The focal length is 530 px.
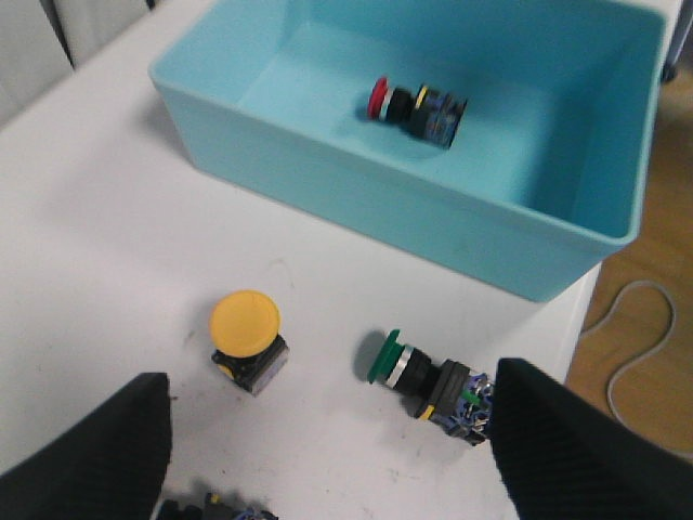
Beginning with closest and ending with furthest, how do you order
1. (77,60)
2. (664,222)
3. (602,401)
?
(77,60) < (602,401) < (664,222)

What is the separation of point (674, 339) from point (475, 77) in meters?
0.915

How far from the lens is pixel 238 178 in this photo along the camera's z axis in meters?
0.403

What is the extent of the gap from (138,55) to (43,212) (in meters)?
0.179

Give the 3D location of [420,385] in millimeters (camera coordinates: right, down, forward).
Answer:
(43, 86, 309)

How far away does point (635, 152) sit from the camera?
32.2 cm

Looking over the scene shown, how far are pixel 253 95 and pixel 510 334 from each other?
0.289m

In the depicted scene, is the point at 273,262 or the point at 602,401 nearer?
the point at 273,262

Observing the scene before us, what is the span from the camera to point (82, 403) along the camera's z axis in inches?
12.68

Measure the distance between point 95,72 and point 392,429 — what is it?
1.291 ft

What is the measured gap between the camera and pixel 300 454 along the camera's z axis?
314mm

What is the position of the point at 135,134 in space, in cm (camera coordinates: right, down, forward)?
(-17.4, -8.3, 43.9)

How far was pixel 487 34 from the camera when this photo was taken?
465 mm

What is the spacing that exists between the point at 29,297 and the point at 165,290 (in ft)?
0.285

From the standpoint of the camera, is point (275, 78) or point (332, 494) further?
point (275, 78)

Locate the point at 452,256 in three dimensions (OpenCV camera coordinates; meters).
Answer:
(0.073, 0.014, 0.367)

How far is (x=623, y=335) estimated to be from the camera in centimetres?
111.8

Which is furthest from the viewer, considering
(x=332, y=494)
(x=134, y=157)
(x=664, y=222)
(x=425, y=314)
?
(x=664, y=222)

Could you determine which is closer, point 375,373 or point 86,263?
point 375,373

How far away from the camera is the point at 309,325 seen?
14.09 inches

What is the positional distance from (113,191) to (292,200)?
138mm

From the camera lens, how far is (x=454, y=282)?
1.242ft

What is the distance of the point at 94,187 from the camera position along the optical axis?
0.409 m
